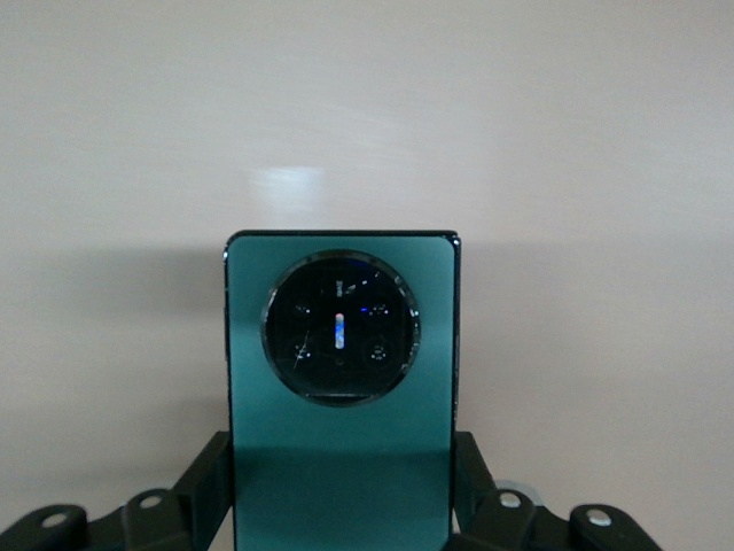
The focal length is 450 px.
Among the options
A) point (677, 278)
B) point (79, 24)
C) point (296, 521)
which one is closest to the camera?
point (296, 521)

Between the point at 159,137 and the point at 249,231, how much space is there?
0.092 m

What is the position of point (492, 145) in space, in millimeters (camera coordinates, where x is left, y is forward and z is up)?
(-56, 205, 63)

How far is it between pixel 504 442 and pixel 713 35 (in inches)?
8.73

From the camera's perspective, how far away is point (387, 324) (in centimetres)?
12.7

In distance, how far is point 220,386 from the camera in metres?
0.206

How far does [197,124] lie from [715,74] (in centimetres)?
24.4

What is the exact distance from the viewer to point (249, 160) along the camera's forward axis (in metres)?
0.193

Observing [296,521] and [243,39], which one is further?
[243,39]

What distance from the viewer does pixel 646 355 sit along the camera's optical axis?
231mm

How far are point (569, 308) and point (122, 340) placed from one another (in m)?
0.212

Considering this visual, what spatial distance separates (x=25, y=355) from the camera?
19.3cm

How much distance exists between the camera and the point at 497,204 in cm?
21.0

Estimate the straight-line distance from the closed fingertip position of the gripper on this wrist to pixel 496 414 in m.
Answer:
0.096

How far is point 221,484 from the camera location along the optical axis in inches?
5.43

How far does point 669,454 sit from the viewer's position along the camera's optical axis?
241 mm

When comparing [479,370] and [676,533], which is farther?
[676,533]

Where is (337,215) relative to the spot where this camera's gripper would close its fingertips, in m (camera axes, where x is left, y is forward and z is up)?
(0.005, 0.037, 0.092)

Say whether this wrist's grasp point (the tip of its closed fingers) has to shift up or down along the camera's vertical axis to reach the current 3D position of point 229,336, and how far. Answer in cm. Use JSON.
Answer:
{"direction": "up", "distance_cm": 4.6}

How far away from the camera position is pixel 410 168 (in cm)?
20.2

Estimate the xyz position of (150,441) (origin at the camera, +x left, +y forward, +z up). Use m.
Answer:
(0.102, 0.205, -0.075)

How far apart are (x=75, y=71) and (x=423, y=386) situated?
0.610 feet

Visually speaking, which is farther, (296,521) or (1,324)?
(1,324)

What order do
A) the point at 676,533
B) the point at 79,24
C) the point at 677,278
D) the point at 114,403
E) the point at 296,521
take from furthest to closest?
the point at 676,533 > the point at 677,278 > the point at 114,403 > the point at 79,24 > the point at 296,521

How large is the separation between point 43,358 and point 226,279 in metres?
0.125

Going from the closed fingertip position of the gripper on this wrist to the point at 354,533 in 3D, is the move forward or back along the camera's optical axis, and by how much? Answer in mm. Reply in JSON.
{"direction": "back", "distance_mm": 27}

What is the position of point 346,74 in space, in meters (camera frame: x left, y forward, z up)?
(0.010, 0.193, 0.090)
